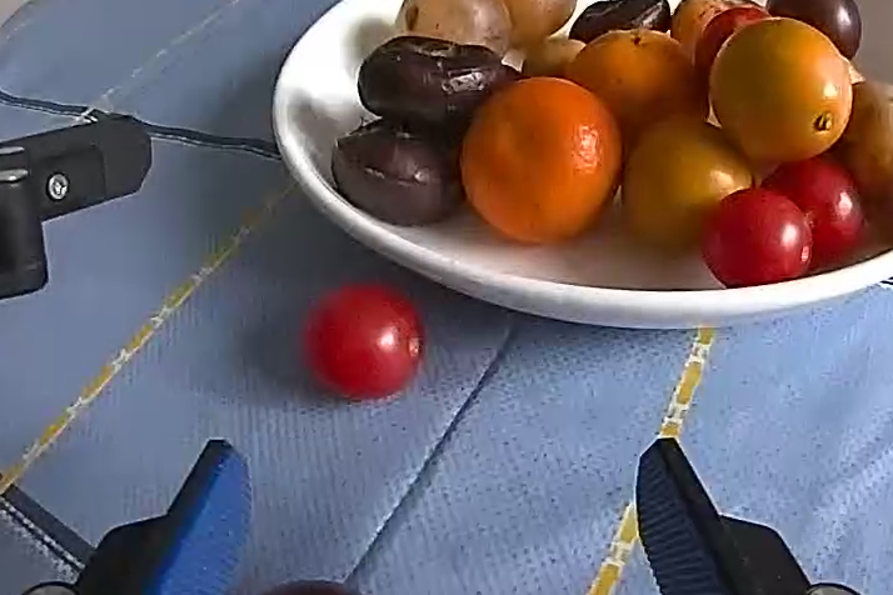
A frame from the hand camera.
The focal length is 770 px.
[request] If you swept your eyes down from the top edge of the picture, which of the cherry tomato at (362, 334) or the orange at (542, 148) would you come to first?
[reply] The orange.
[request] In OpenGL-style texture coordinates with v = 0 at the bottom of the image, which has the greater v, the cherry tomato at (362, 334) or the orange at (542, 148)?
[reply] The orange.
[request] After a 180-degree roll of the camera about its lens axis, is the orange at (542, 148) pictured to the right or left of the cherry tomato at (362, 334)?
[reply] Left.
